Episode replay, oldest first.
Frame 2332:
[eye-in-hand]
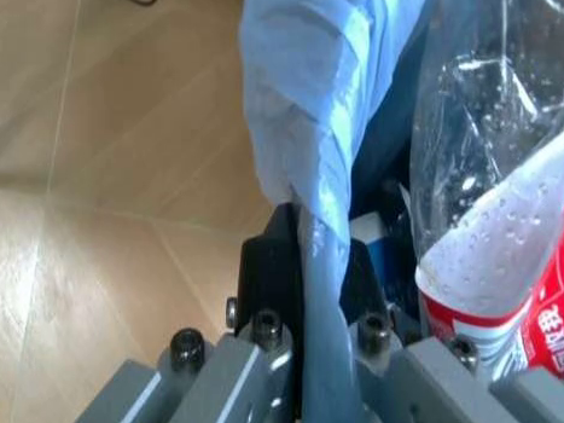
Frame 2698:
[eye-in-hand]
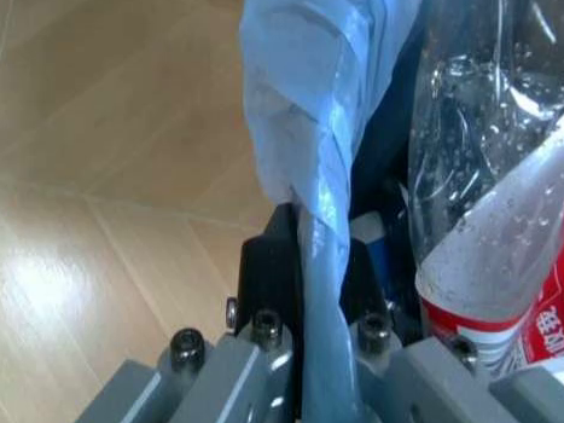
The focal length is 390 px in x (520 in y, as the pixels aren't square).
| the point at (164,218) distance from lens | 838mm |
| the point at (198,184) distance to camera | 877mm |
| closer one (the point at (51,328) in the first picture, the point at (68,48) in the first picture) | The point at (51,328) in the first picture |
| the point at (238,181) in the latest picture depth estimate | 906mm |
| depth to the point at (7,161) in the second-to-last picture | 759mm |
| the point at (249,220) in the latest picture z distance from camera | 897mm |
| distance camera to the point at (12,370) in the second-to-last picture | 696mm |
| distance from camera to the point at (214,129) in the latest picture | 910mm |
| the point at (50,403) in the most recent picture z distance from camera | 703mm |
